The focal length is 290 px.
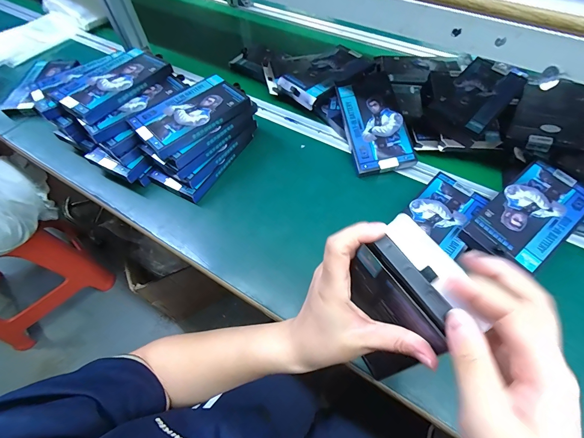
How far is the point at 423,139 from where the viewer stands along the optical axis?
0.482 m

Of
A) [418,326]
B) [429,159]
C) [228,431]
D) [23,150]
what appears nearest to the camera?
[418,326]

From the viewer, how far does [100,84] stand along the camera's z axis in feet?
1.474

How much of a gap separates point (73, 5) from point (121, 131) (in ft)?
1.782

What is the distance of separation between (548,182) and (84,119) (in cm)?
66.4

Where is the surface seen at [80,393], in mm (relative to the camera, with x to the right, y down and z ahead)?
(-161, 133, 222)

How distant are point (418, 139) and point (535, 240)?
0.724ft

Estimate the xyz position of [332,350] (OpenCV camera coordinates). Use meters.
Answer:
(0.033, 0.107, 0.237)

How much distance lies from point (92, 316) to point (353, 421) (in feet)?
3.329

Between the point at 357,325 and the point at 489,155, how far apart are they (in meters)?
0.402

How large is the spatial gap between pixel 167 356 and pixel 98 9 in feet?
2.812

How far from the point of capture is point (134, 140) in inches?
17.92

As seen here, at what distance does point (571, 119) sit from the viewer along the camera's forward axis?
43.3 cm

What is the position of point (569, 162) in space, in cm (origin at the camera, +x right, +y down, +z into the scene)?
(40.7, -8.3, 42.6)

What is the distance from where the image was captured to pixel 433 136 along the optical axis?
0.476 metres

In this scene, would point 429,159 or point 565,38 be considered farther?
point 429,159

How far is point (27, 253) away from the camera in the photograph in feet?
3.073

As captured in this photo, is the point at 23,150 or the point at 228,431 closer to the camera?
the point at 228,431

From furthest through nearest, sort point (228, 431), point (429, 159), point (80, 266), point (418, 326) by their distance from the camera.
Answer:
point (80, 266)
point (429, 159)
point (228, 431)
point (418, 326)

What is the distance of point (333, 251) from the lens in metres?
0.214

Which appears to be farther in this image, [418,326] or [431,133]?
[431,133]

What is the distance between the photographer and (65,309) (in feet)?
3.449

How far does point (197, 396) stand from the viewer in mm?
313
